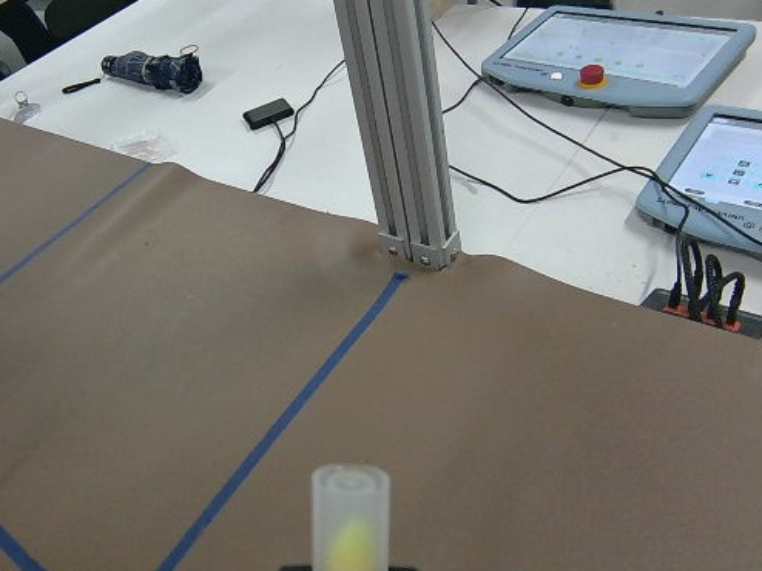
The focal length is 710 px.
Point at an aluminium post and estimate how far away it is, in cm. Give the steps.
Location: (389, 56)
Edge pixels: (348, 65), (433, 53)
Size in pixels = sqrt((433 - 348)^2 + (65 - 53)^2) = 86 px
Actual size ≈ 6.4 cm
Depth = focal length * actual size / size in pixels = 710 * 6.4 / 86 = 52.8 cm
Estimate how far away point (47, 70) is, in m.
1.528
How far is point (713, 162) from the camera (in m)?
0.755
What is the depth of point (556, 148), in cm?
88.9
